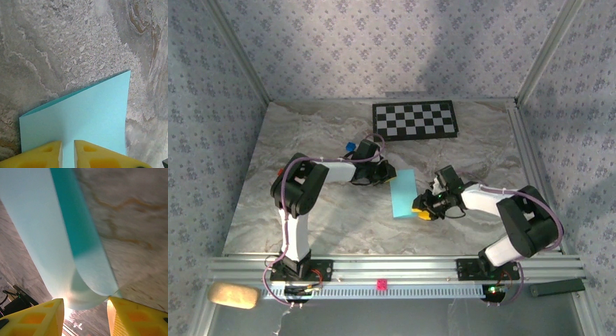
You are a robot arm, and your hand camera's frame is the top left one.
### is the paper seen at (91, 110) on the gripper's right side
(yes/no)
yes

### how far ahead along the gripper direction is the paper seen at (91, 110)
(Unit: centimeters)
2.2 centimeters or so.

